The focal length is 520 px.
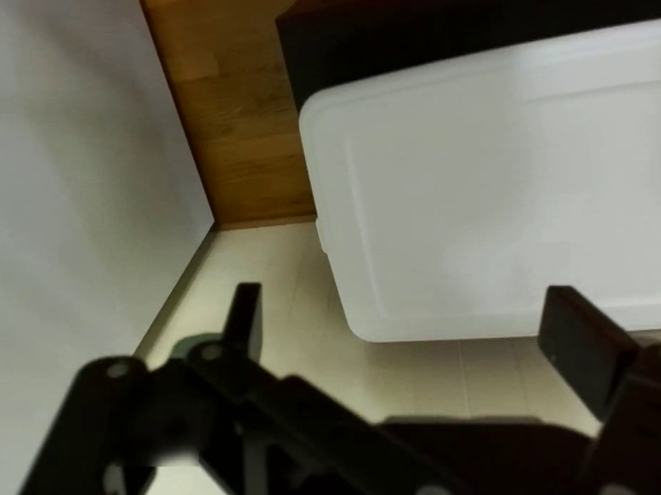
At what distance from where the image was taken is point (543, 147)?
2.049ft

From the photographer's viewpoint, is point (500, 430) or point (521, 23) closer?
point (500, 430)

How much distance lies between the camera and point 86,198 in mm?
897

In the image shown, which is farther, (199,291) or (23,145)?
(199,291)

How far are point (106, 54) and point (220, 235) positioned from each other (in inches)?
21.96

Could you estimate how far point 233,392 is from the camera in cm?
10.0

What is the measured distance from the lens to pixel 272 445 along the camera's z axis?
9.2 centimetres

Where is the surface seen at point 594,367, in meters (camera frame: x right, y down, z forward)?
(0.066, 0.030, 0.135)

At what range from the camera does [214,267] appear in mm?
1286

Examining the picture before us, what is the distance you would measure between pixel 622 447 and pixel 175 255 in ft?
3.84

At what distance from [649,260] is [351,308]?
396 mm

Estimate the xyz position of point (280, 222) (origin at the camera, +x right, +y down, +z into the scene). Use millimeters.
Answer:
(-139, -69, 1415)

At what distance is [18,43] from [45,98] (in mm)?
87

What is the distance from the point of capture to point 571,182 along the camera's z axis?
64.4cm

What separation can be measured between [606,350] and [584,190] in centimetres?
57.8

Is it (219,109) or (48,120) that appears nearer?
(48,120)

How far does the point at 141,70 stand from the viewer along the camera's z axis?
3.689ft

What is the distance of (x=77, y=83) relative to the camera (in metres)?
0.90

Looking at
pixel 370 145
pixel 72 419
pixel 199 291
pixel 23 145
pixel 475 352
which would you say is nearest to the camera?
pixel 72 419

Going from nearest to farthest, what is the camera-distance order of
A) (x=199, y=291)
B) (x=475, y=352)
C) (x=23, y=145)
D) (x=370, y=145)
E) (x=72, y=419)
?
(x=72, y=419)
(x=370, y=145)
(x=23, y=145)
(x=475, y=352)
(x=199, y=291)

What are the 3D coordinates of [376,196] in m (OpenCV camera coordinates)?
(0.059, -0.066, 0.684)

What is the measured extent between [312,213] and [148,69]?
538 millimetres

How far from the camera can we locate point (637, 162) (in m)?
0.62
